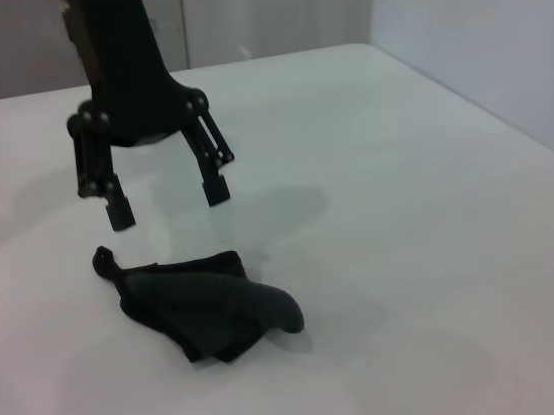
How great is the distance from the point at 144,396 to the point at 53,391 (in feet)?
0.181

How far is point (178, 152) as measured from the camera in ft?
2.008

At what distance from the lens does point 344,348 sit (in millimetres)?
402

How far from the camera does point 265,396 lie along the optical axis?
37.0 centimetres

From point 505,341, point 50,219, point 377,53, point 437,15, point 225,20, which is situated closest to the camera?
point 505,341

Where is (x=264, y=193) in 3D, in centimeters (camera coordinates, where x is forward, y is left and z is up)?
(55.2, 1.1, 1.2)

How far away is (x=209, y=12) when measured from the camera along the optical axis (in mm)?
1833

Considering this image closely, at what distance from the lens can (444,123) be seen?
668mm

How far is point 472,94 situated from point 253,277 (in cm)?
38.8

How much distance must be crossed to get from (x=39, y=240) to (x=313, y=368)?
250mm

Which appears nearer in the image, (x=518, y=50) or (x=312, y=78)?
(x=518, y=50)

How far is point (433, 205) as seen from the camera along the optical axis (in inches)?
21.23

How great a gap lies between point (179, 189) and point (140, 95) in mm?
212

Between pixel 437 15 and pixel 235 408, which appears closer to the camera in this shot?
pixel 235 408

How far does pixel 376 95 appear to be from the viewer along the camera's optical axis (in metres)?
0.726

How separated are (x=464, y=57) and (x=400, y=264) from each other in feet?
1.095

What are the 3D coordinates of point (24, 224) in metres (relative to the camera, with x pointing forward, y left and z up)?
(0.513, 0.208, -0.014)

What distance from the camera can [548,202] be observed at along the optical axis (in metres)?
0.542

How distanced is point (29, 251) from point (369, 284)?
0.866 ft

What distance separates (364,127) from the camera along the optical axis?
661mm

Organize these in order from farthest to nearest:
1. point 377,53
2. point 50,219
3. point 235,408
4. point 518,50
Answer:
point 377,53, point 518,50, point 50,219, point 235,408

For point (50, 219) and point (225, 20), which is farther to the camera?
point (225, 20)

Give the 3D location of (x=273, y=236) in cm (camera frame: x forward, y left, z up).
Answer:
(50.2, 0.2, -2.4)
